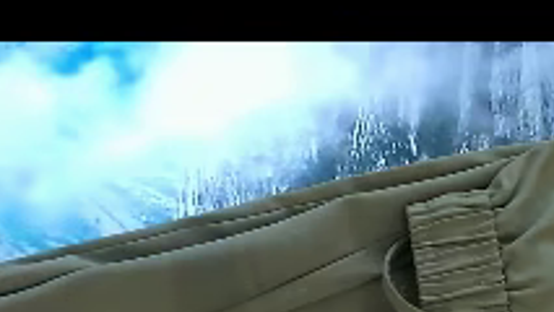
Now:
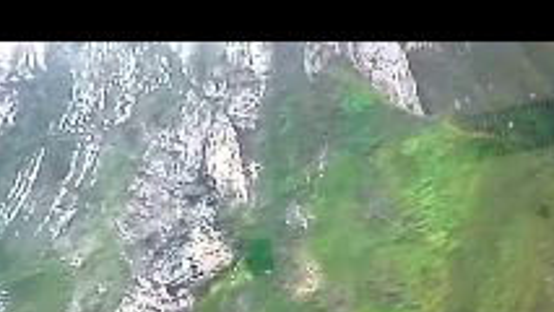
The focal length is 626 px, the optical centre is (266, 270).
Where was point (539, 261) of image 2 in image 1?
out of view
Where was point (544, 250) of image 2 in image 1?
out of view
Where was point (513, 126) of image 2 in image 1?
out of view
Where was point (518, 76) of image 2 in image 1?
out of view
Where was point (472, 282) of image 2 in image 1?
out of view
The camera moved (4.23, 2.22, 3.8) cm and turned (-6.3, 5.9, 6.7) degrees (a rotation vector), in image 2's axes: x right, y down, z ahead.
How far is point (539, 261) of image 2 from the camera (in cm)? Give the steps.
In image 1: out of view, so can't triangulate
Depth by eye ≈ 39.9 cm
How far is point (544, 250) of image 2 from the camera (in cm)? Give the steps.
In image 1: out of view, so can't triangulate
Depth by eye ≈ 39.8 cm
